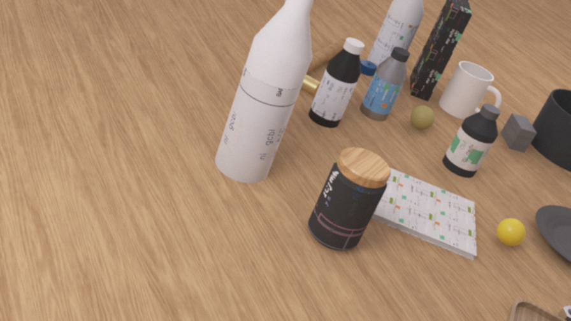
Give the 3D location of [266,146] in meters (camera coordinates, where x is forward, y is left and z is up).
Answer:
(0.861, 0.025, 0.019)

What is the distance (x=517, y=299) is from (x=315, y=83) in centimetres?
49.7

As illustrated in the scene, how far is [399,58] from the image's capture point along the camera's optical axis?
111.0 cm

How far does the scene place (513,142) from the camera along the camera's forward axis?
124.1cm

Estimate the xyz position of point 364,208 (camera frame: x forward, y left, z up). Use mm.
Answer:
(793, -95, -57)

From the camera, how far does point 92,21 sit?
1124 millimetres

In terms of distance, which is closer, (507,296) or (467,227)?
(507,296)

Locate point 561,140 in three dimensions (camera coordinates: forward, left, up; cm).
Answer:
(123.7, -51.5, 3.7)

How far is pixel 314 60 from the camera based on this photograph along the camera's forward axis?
4.032ft

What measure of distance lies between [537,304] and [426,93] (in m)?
0.54

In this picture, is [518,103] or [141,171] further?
[518,103]

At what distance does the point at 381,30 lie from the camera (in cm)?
132.1

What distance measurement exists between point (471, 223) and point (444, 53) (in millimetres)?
405

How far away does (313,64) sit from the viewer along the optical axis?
1.22 meters

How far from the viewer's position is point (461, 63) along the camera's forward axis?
1287 millimetres

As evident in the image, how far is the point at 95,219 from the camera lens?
0.74m

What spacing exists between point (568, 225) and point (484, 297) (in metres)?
0.30

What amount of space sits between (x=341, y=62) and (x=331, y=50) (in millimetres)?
270

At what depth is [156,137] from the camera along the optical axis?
2.980 ft

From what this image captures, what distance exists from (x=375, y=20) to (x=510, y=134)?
0.49m

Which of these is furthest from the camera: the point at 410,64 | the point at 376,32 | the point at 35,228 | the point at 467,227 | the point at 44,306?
the point at 376,32

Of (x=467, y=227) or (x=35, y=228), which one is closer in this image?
(x=35, y=228)

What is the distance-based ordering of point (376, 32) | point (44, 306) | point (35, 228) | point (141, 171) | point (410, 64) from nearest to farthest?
point (44, 306) → point (35, 228) → point (141, 171) → point (410, 64) → point (376, 32)
